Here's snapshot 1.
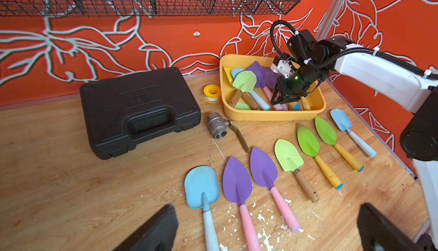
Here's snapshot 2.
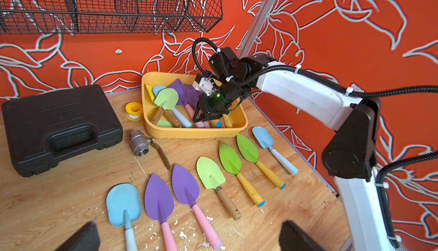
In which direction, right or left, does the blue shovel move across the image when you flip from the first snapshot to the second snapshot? left
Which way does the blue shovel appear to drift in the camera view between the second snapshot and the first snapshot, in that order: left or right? right
